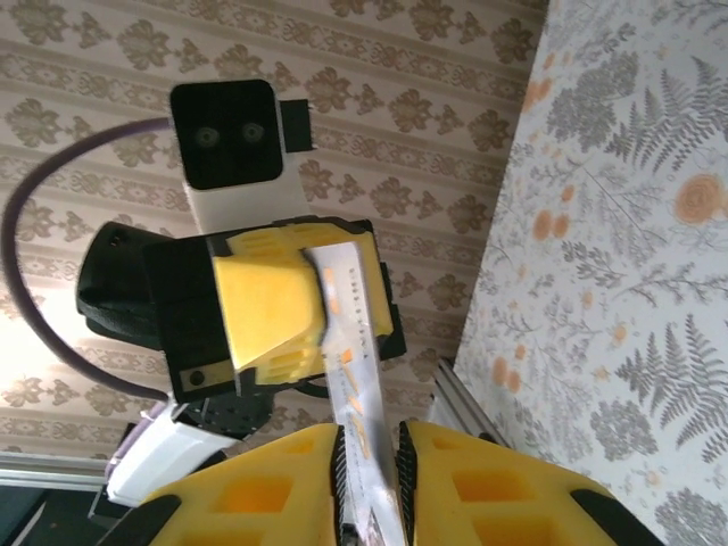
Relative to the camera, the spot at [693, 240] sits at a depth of 35 cm.
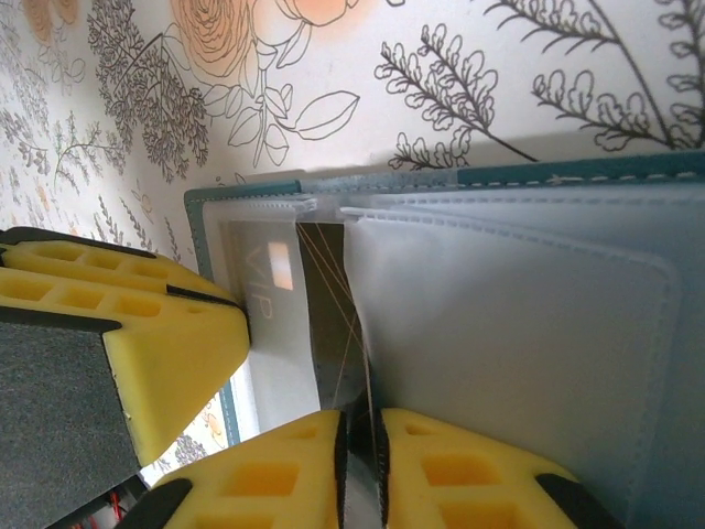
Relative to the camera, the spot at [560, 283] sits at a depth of 6 cm.
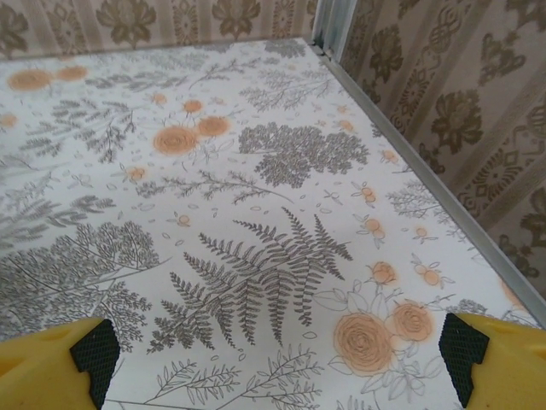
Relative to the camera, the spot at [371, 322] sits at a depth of 23 cm.
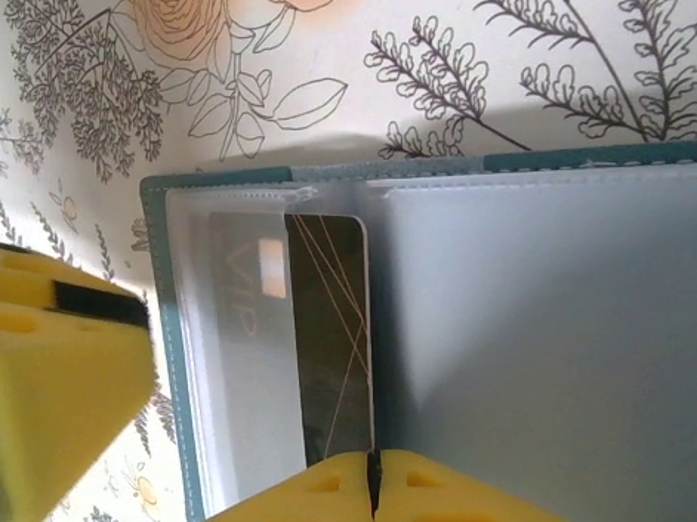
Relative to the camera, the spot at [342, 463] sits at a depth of 8 cm.
